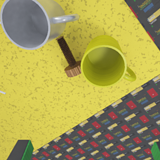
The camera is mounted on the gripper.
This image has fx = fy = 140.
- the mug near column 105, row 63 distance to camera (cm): 32.4
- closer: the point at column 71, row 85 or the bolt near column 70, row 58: bolt near column 70, row 58
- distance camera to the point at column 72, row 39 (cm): 31.4
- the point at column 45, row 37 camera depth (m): 0.310
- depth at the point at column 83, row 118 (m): 0.417
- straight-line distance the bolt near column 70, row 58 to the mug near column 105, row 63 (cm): 8.4
